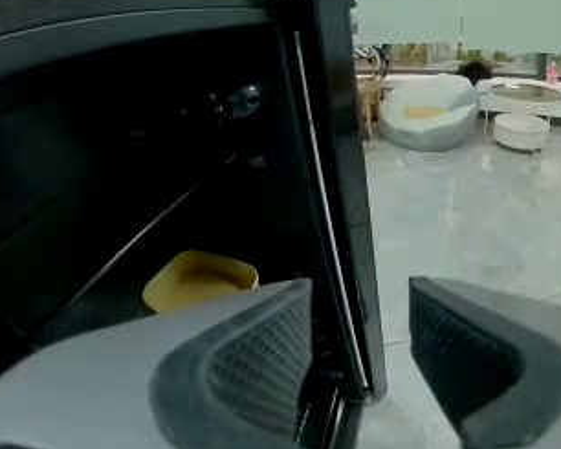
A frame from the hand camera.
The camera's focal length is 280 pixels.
- Check the photo: how much farther is pixel <486, 142> than the fridge door at pixel <329, 138>? (in m) Round it.
- About 1.47 meters
- pixel <356, 387> further from lens than the container at pixel <200, 277>
Reply YES or NO.
- YES
- depth from camera for pixel <468, 83>
(in m) Round it.
- About 1.75 meters
- Tell me how far it is between the fridge door at pixel <329, 138> and the container at pixel <200, 277>. (in m) Round it.
- About 0.32 meters
- How far is it from pixel <528, 129> over to pixel <345, 200>? (in m) Round it.
- About 2.11 meters
- Estimate the distance from the camera to pixel <305, 189>. (in m) Round it.
- About 0.33 meters
- For this image, determine the depth of pixel <290, 131>. (in m) Round it.
- About 0.29 meters
